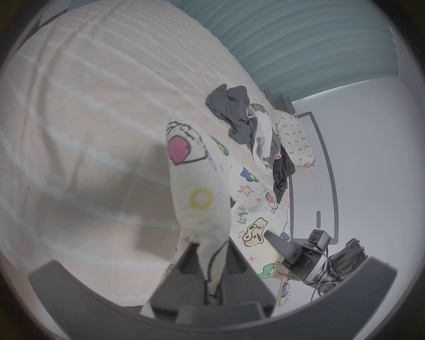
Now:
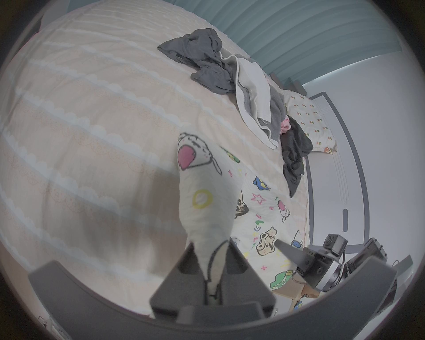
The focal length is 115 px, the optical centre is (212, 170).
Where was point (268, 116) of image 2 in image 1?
[268, 154]
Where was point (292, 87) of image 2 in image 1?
[283, 104]
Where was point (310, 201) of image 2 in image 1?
[291, 204]
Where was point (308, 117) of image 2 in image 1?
[294, 137]
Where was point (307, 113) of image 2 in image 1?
[293, 133]
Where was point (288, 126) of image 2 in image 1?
[279, 155]
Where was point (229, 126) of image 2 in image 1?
[248, 168]
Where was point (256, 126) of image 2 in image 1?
[260, 162]
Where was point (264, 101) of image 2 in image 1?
[268, 145]
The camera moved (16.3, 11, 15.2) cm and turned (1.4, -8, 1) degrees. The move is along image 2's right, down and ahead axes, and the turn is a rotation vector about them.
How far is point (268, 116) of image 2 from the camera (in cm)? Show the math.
Same point in image 1: (268, 154)
Lens distortion: too large to triangulate
Depth ≈ 34.4 cm
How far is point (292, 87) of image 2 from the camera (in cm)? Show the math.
Same point in image 1: (283, 104)
Lens distortion: too large to triangulate
Depth ≈ 102.8 cm
